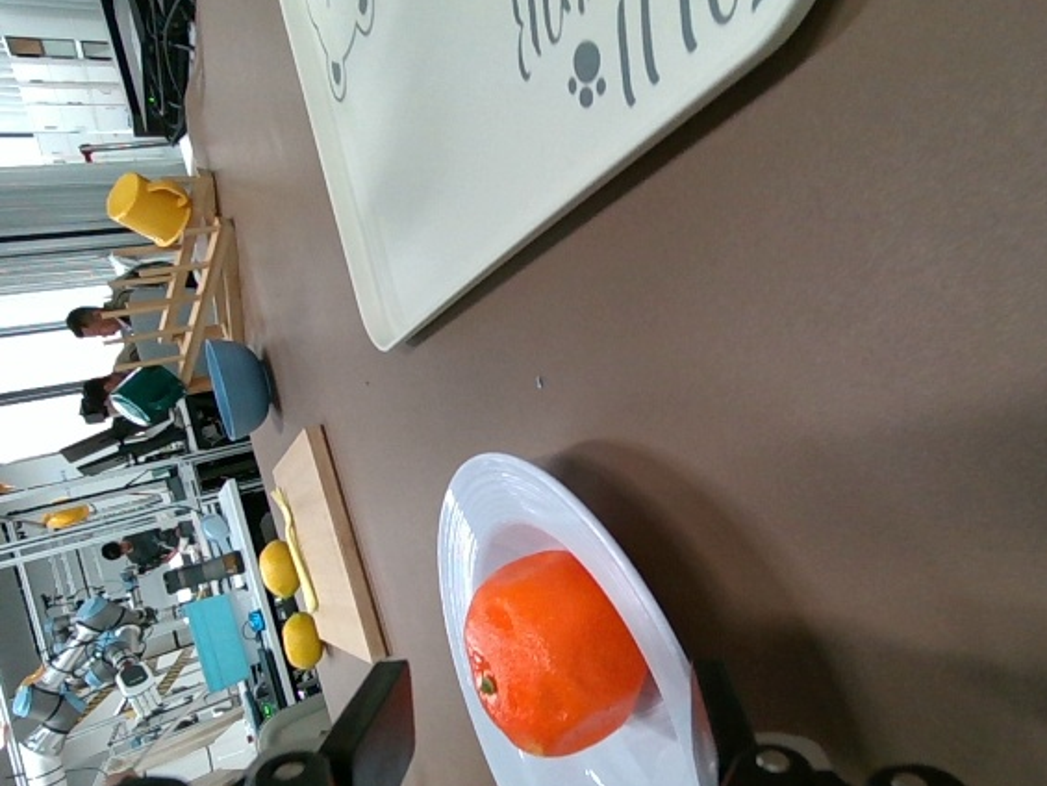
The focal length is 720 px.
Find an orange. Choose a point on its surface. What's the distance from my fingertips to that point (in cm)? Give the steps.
Where the fingertips would meet: at (550, 688), depth ≈ 16.4 cm
Orange: at (551, 653), depth ≈ 24.5 cm
Forward = object depth - fingertip depth = 24.5 - 16.4 = 8.1 cm
Right of the fingertips ≈ -0.5 cm
Down from the fingertips ≈ 1.8 cm
Total distance = √(forward² + right² + down²) = √(8.1² + (-0.5)² + 1.8²) = 8.3 cm
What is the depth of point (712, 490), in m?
0.229
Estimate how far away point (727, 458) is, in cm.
22.0
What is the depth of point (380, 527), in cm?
60.6
